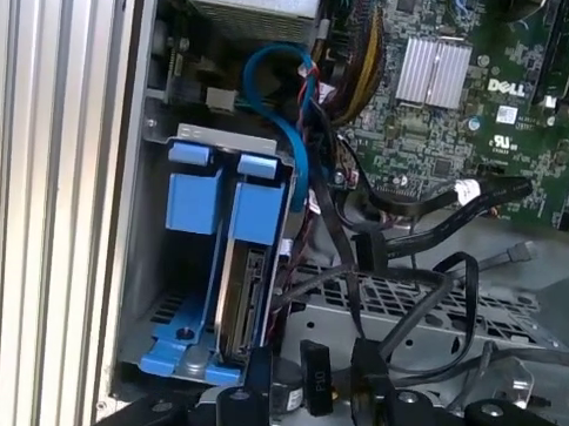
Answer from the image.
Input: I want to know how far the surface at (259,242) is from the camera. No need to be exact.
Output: 21 cm
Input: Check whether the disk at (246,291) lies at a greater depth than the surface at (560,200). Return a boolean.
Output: False
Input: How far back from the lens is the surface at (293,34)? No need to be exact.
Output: 22 cm
